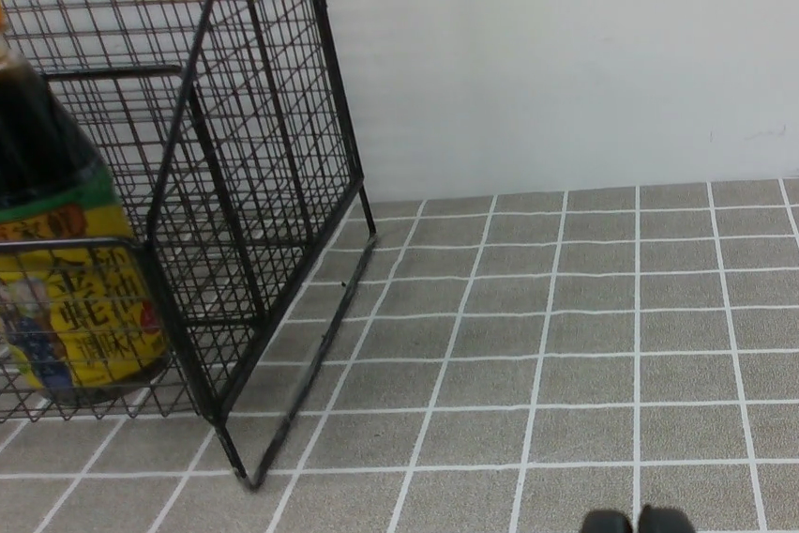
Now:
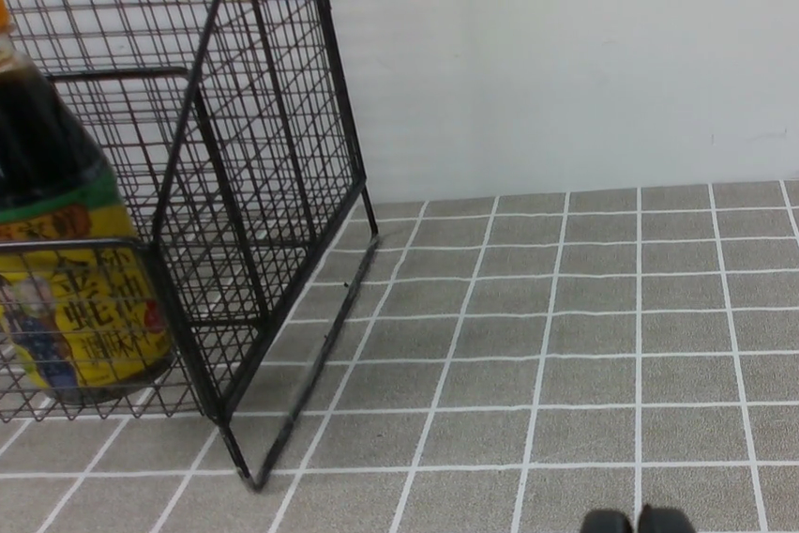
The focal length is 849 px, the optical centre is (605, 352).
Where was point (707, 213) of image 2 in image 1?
[706, 211]
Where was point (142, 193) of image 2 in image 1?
[138, 193]
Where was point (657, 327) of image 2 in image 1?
[656, 326]
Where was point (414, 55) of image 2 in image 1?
[411, 54]
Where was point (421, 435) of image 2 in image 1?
[419, 435]
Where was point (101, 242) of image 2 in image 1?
[96, 241]
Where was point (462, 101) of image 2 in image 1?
[460, 100]
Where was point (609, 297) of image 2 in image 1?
[607, 296]
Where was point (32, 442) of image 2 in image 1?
[28, 443]
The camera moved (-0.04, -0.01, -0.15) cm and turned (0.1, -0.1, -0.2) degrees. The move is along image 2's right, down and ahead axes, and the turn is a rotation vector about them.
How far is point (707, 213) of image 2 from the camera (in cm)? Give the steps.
Match in image 1: (706, 211)
Lens distortion: small
With the camera's turn undone = (706, 211) rotated by (-0.1, 0.1, 0.2) degrees = (708, 213)
Disparity in x = 708 - 707 = 1 px, too small to triangulate
Depth ~ 53.3 cm
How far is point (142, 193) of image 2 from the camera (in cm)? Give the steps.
Match in image 1: (138, 193)
Lens distortion: small
With the camera's turn undone = (138, 193) rotated by (-0.1, 0.1, 0.2) degrees = (141, 193)
Disparity in x = 141 - 142 = -1 px, too small to triangulate
Depth ~ 55.0 cm
